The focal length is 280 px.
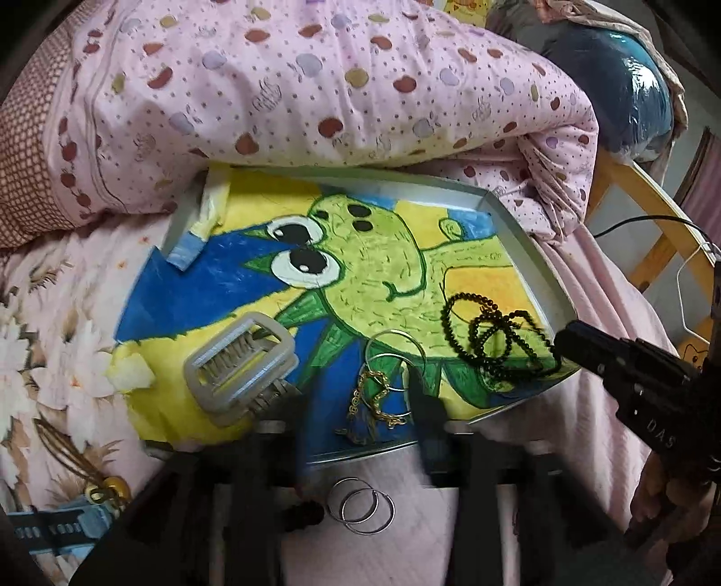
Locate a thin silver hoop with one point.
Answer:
[397, 355]

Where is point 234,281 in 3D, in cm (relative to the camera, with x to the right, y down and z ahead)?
(-9.5, -1.7, 19.2)

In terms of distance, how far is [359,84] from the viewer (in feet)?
0.539

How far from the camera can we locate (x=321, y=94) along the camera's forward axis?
15.9cm

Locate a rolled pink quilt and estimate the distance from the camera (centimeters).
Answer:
[315,90], 15.6 centimeters

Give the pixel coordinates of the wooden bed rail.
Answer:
(644, 203)

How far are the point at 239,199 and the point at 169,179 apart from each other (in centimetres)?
7.4

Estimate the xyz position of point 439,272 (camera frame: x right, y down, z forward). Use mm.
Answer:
(71, -29, 248)

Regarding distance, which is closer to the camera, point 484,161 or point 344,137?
point 344,137

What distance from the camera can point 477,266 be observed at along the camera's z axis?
0.269m

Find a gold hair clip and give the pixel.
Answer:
(108, 491)

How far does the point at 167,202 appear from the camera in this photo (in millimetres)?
201

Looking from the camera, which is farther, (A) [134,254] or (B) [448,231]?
(B) [448,231]

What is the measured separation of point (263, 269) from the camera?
0.672ft

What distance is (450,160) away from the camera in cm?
31.7

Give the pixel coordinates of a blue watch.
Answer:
[54,531]

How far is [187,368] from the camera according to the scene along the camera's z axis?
0.119 m

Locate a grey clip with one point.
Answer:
(243, 364)

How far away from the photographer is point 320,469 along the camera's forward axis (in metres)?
0.134

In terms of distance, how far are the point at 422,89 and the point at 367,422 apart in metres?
0.250

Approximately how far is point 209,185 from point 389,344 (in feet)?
0.676

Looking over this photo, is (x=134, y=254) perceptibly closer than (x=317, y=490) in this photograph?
No

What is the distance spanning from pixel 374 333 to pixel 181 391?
133 mm
